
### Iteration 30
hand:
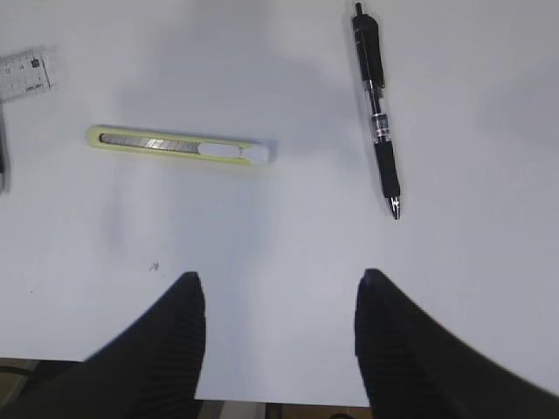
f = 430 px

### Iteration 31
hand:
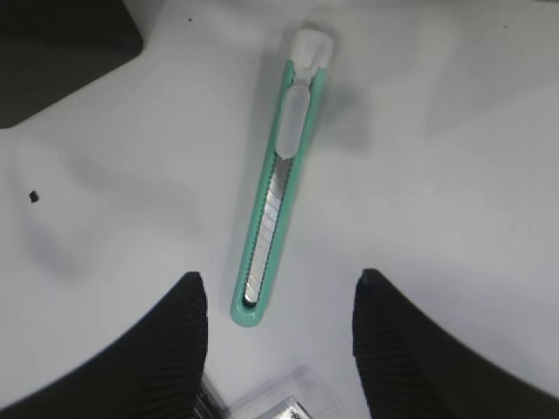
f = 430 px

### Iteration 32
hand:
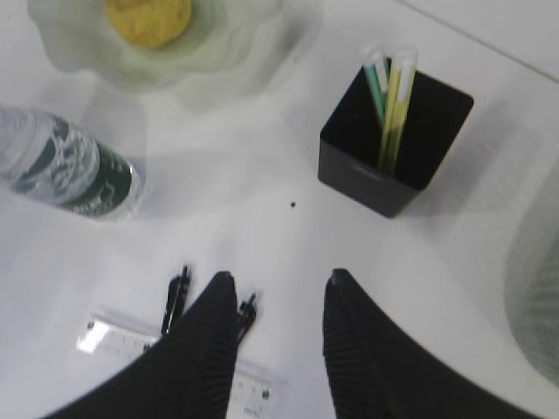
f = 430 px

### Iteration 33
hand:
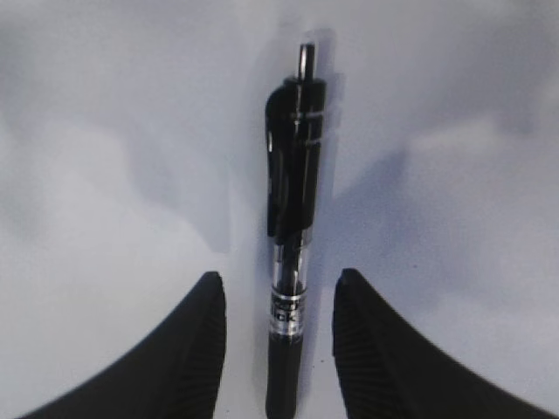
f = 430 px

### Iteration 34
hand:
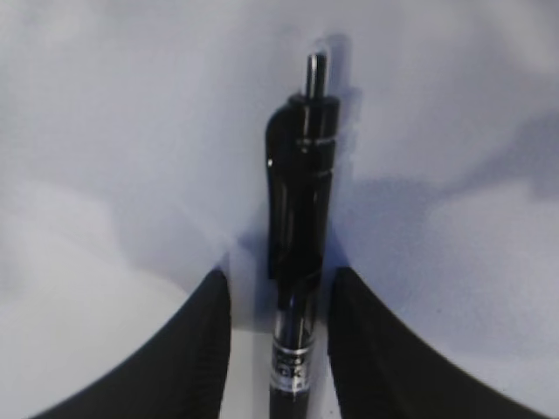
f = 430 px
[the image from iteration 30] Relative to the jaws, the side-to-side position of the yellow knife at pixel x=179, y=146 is 2.5 inches left.
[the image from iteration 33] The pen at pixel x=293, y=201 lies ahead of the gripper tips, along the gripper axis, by 0.5 inches.
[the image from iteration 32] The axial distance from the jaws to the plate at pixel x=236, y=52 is 13.0 inches.
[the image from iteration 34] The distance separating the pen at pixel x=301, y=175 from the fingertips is 1.6 inches.
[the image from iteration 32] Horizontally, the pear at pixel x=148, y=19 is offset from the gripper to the left.
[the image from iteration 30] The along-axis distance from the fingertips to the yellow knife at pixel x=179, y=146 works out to 7.3 inches.
